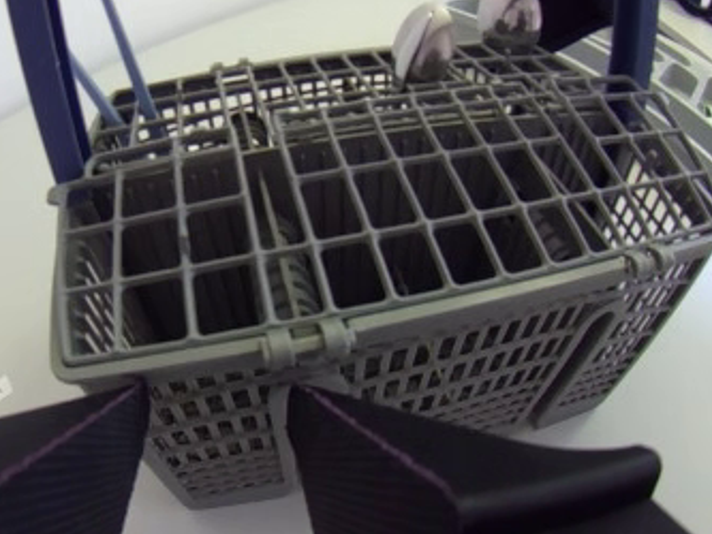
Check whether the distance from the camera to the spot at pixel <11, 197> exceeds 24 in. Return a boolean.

false

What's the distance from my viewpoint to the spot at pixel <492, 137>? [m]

0.167 m

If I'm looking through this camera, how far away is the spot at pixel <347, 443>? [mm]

76 mm

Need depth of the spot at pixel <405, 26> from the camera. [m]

0.183 m

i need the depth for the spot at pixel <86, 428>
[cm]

6.3 cm

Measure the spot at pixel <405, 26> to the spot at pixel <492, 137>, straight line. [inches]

2.4 in

